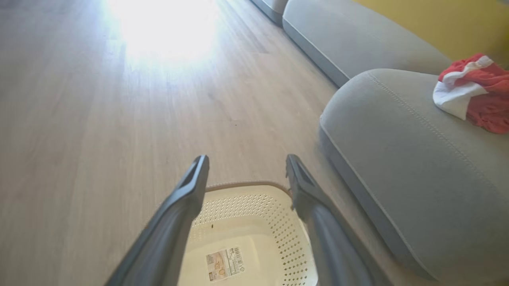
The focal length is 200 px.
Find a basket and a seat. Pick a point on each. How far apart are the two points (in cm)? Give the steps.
Basket: pixel (246, 210), depth ≈ 49.3 cm
Seat: pixel (397, 159), depth ≈ 47.8 cm
Offset across the image ≈ 39.8 cm
Depth offset = 49.3 - 47.8 = 1.5 cm
Total distance = √(offset across the image² + depth offset²) = √(39.8² + 1.5²) = 39.8 cm
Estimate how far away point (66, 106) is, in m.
0.624
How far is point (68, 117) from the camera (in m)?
0.600
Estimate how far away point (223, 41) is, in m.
1.226
